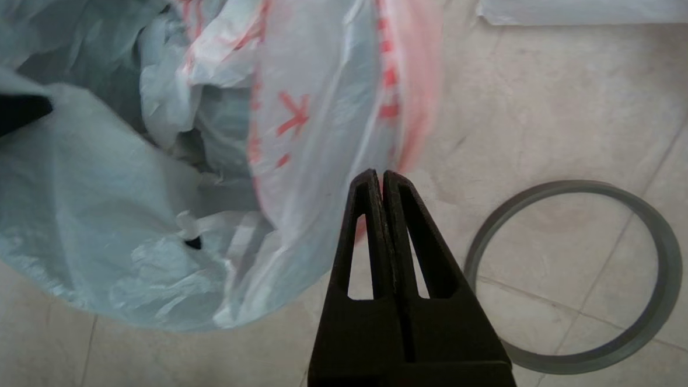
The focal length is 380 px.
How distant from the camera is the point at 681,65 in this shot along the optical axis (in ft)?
1.329

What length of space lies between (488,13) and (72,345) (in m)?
0.701

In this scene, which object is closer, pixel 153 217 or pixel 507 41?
pixel 153 217

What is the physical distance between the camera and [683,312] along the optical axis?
461 millimetres

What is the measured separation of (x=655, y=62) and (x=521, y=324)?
343 millimetres

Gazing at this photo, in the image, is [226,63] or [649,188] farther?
[649,188]

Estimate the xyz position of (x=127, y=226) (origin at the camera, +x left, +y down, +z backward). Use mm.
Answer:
(128, 19, -224)

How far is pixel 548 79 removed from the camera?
421mm

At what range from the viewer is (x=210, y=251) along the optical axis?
22.4cm

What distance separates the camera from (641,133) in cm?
42.4

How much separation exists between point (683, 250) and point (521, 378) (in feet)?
0.841

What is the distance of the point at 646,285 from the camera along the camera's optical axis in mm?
458

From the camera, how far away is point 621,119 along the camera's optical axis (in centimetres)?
42.3

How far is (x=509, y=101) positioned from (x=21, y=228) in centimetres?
44.8

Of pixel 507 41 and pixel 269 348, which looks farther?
pixel 269 348

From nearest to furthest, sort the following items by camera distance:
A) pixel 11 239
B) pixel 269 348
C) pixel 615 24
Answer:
pixel 11 239
pixel 615 24
pixel 269 348

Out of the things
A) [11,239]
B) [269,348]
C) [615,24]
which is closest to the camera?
[11,239]

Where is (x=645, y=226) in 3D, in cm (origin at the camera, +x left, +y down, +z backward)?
(-36.4, 3.9, -44.3)

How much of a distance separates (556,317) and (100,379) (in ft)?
2.136

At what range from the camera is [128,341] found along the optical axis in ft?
1.771

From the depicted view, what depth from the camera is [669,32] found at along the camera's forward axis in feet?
1.310

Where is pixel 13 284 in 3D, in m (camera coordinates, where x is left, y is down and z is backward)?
(0.466, 0.128, -0.536)

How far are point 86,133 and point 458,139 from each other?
36.1cm
